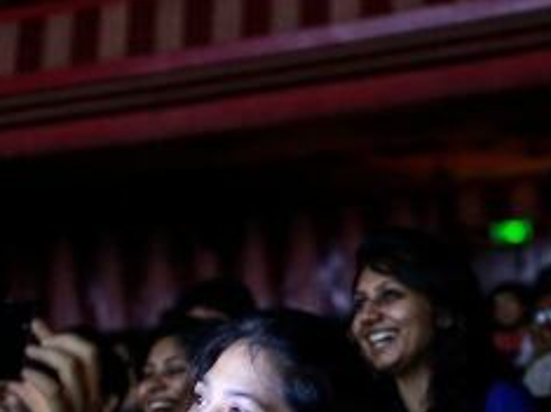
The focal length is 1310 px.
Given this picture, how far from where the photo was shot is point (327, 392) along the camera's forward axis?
135 centimetres

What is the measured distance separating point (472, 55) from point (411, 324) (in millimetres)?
4767

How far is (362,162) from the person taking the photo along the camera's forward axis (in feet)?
28.9

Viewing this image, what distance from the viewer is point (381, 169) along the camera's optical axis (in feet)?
30.3

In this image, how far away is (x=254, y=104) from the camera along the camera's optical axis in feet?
23.6

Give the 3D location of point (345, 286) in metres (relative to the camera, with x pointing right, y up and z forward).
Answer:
(0.55, -0.64, 10.54)

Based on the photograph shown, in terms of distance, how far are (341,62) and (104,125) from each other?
1.39 m

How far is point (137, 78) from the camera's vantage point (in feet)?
24.3

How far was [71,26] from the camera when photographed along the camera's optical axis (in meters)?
7.85

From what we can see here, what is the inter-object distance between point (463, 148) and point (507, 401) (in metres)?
6.47

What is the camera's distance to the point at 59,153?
7.62 metres

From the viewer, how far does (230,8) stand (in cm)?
755

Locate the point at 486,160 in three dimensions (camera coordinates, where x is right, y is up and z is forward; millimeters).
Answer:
(1406, 300, 9223)

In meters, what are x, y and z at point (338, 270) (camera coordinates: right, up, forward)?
(0.50, -0.53, 10.79)

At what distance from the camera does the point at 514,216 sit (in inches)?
410
